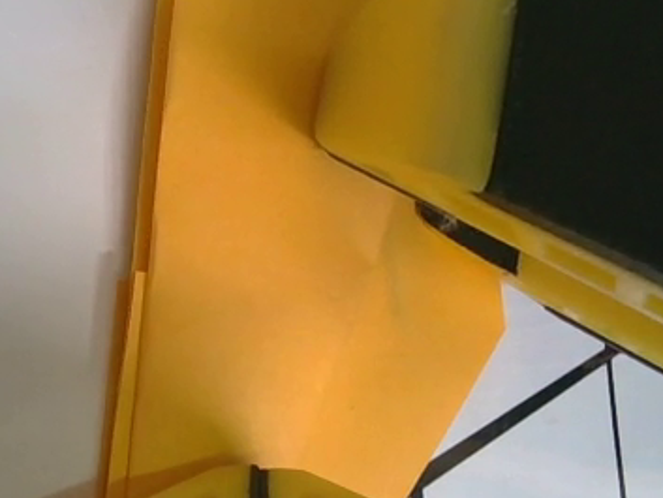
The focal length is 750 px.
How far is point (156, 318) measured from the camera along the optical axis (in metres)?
0.093

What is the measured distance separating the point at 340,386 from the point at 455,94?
62 millimetres

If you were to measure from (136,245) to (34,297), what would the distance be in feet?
0.051

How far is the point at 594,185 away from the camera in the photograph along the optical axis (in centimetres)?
6.5

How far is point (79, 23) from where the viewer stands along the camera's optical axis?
8.6 cm

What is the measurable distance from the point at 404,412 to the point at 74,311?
0.227 ft

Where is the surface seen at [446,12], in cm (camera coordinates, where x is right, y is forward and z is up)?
(1.2, 7.8, 2.4)

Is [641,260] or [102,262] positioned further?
[102,262]

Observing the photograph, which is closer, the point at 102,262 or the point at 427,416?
the point at 102,262

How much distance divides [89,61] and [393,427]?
80 mm

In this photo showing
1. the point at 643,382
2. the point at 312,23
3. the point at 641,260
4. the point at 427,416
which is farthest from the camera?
the point at 643,382

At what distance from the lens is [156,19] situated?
0.312 feet

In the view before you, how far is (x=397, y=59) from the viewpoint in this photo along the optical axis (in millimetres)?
86

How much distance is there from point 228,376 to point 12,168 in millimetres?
40

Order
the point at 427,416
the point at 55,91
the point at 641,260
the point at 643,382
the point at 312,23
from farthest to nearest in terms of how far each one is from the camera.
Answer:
the point at 643,382
the point at 427,416
the point at 312,23
the point at 55,91
the point at 641,260

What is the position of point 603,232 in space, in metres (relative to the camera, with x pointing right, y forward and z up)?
(0.022, 0.064, 0.001)

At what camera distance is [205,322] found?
0.098 m

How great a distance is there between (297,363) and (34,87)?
54 mm

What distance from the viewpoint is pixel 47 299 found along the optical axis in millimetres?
81

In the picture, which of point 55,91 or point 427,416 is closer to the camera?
point 55,91

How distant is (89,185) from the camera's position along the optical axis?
8.6cm

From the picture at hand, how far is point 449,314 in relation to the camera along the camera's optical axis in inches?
5.77

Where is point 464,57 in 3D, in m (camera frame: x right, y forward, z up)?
(0.013, 0.073, 0.019)
